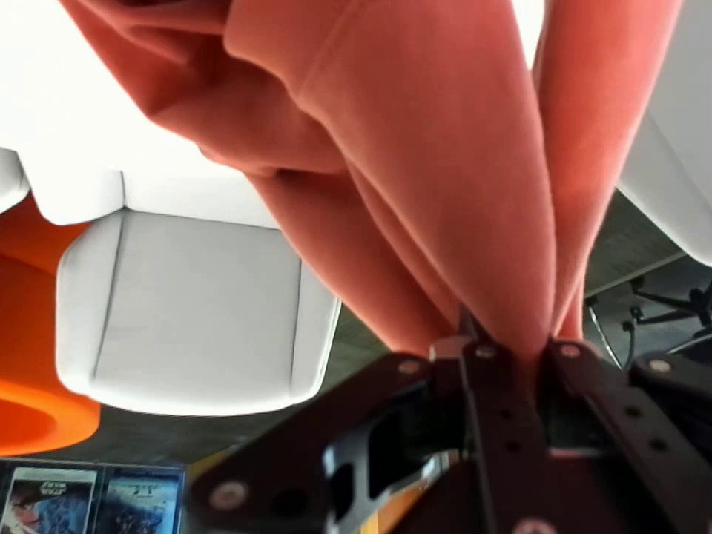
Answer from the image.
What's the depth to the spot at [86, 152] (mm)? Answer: about 636mm
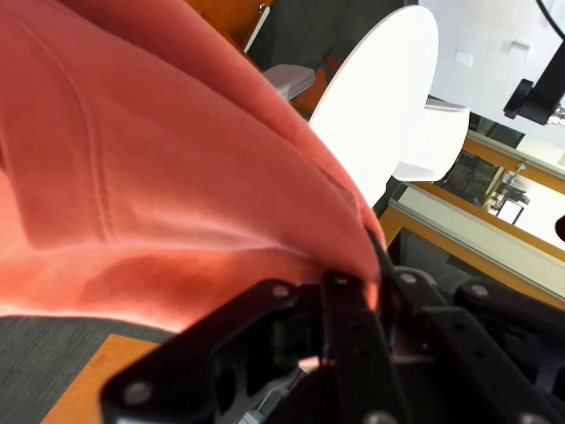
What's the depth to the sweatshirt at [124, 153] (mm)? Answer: about 140mm
